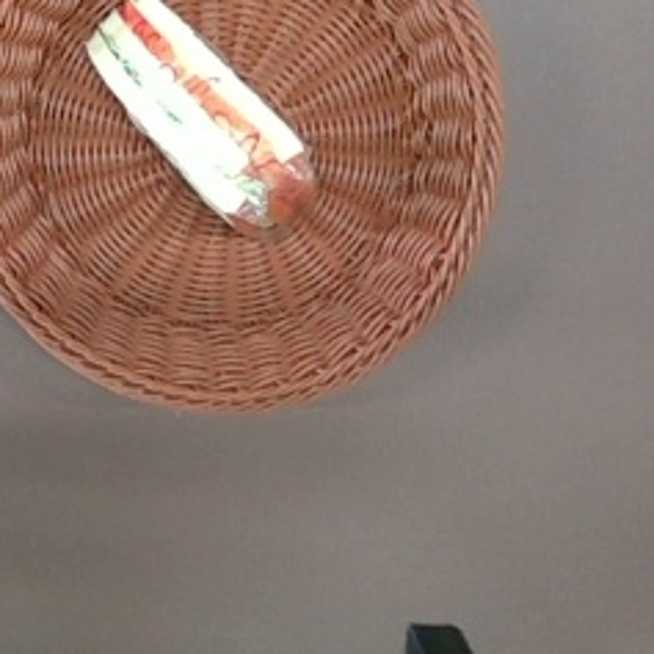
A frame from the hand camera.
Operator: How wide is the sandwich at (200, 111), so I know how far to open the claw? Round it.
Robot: 5cm
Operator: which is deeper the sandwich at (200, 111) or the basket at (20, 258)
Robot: the basket
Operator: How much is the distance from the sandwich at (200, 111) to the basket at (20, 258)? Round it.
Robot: 14cm
